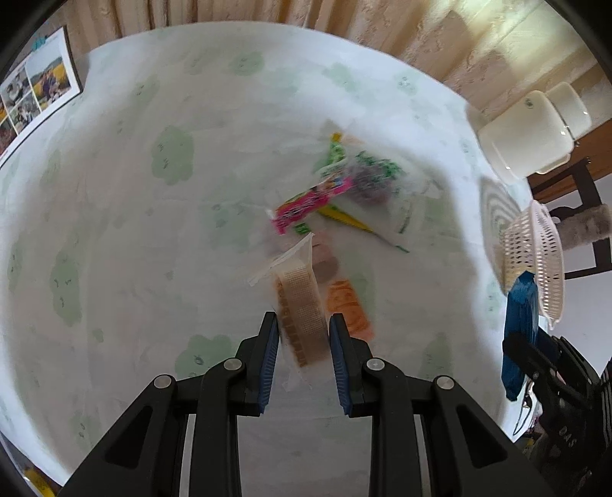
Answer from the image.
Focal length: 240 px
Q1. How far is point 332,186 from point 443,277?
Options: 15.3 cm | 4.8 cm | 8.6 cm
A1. 15.3 cm

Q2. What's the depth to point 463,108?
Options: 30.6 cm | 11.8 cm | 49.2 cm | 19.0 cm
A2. 30.6 cm

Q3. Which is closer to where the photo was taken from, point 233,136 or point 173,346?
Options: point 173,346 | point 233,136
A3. point 173,346

